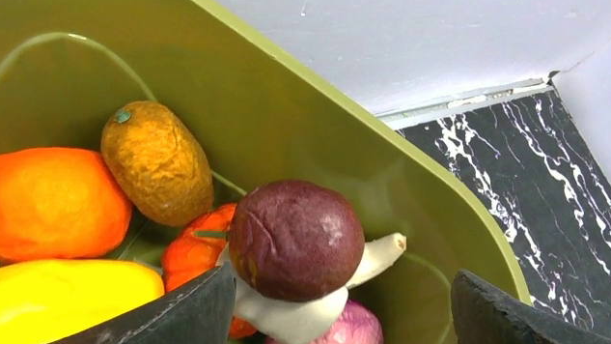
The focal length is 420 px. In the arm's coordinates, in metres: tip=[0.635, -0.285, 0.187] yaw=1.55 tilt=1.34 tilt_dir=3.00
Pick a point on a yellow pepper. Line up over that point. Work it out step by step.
Yellow pepper: at (30, 302)
Where the gripper would land: (294, 305)
Offset right in the image ≈ -0.104 m
Offset up in the image ≈ -0.003 m
Image right, in the arm's axes = (cos(yaw), sin(yaw)) = (cos(1.55), sin(1.55)) = (0.021, 1.000)
Image up, in the arm's axes = (-sin(yaw), cos(yaw)) = (-1.000, 0.021)
Move = offset right · image right + offset up · image up = -0.104 · (0.021, 1.000) + (-0.003) · (-1.000, 0.021) = (0.001, -0.104) m
Target = tip + move = (0.635, -0.285) + (0.001, -0.104) = (0.636, -0.389) m
Distance to move = √(0.001² + (-0.104)²) = 0.104 m
Lined up already (within 0.02 m)? 0.104 ≥ 0.02, so no
